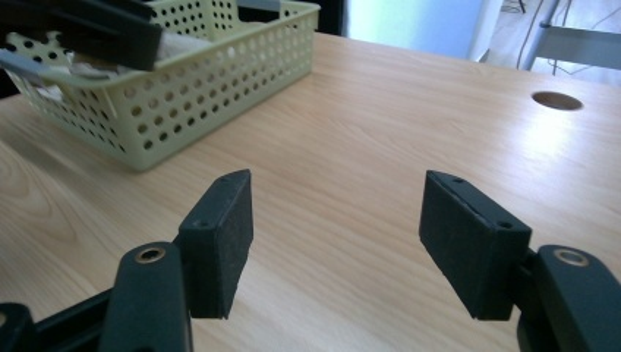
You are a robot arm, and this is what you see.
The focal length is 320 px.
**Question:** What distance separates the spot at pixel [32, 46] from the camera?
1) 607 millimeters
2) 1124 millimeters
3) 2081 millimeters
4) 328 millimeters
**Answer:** 4

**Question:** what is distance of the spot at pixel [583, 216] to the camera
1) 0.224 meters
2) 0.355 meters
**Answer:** 1

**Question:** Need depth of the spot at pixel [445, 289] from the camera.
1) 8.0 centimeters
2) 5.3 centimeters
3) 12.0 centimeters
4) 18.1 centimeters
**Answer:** 4

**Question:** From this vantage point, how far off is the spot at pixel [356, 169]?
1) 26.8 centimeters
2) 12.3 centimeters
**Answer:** 1

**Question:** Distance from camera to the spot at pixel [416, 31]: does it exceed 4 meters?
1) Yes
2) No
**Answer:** 2

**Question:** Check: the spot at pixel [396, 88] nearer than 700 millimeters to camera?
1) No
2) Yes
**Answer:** 2

